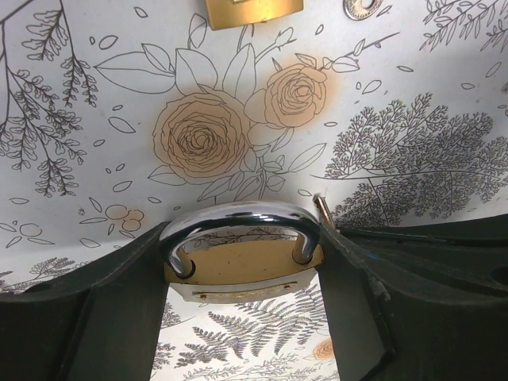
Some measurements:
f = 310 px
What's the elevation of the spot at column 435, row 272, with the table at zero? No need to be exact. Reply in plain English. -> It's 5cm up.
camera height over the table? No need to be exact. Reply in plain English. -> It's 11cm up.
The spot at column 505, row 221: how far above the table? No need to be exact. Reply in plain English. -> Its height is 4cm.
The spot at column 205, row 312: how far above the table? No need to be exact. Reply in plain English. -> Its height is 0cm.
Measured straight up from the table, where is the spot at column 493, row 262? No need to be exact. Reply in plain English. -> Its height is 6cm.
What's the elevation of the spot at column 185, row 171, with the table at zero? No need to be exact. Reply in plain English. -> It's 0cm up.
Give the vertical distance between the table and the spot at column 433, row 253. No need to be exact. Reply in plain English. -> Its height is 4cm.
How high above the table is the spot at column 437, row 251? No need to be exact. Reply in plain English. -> Its height is 4cm.
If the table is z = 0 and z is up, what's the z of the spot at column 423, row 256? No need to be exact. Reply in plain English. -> It's 4cm up.
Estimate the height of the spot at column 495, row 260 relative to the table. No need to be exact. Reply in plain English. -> Its height is 6cm.
